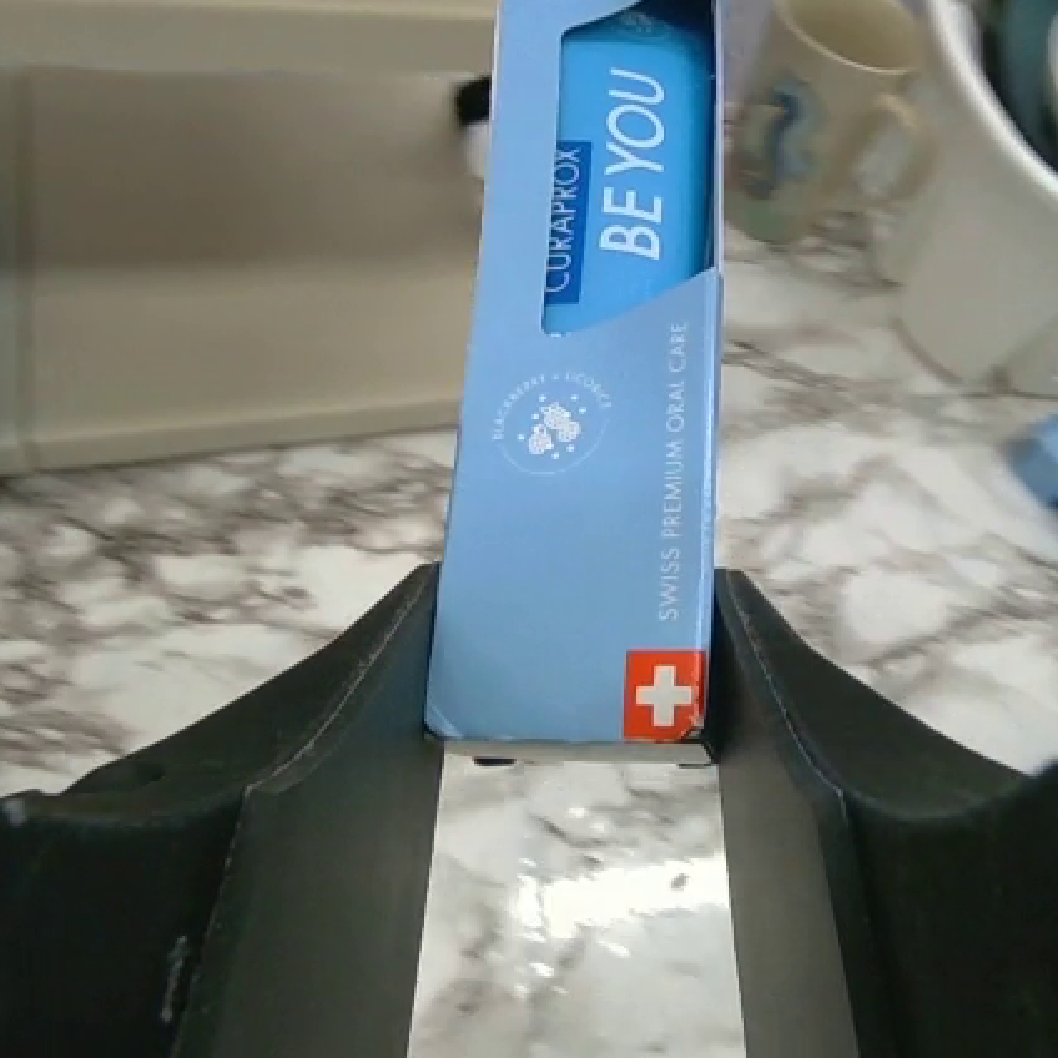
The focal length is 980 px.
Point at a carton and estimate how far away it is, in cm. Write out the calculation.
Pixel: (587, 360)
Endpoints: (475, 293), (718, 310)
Size in the image = √((718 − 475)² + (310 − 293)²) = 244 px
Real size ≈ 3.5 cm
Depth = focal length × real size ÷ size in the image = 980 × 3.5 ÷ 244 = 14.1 cm
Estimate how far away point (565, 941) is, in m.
0.383
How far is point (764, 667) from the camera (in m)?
0.101
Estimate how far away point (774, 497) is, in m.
0.527
